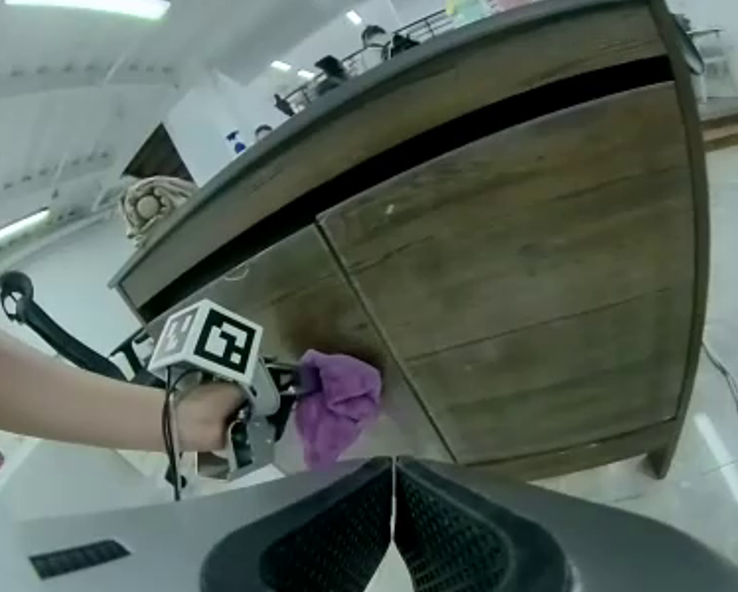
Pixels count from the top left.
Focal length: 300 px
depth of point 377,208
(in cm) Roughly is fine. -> 28
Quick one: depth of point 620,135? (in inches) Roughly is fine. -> 7
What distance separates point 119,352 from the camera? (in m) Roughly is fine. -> 1.31
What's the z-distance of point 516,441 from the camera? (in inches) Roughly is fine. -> 15
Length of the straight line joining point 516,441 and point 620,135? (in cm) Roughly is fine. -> 41
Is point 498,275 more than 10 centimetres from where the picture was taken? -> yes
